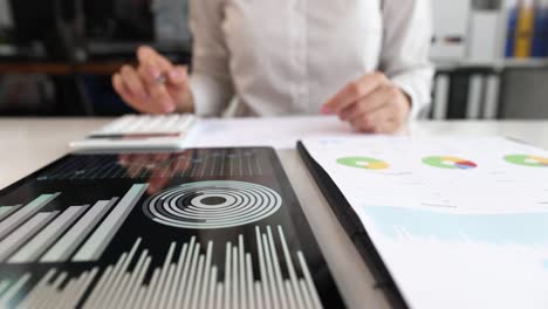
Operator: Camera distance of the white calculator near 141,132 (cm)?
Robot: 58.7
